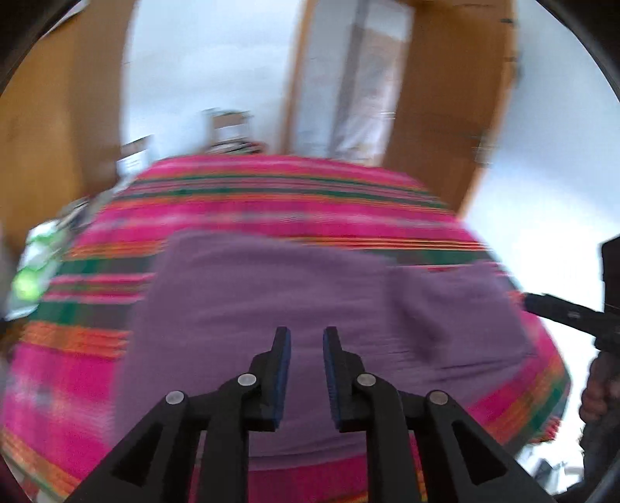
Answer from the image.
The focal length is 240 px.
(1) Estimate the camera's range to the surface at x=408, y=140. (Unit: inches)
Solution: 51.7 in
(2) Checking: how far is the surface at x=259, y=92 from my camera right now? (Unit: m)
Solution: 1.009 m
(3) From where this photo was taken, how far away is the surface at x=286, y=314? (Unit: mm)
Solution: 183 mm
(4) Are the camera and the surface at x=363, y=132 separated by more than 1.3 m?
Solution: yes
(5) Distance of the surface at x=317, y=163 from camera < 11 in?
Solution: no
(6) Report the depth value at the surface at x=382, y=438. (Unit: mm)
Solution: 49 mm
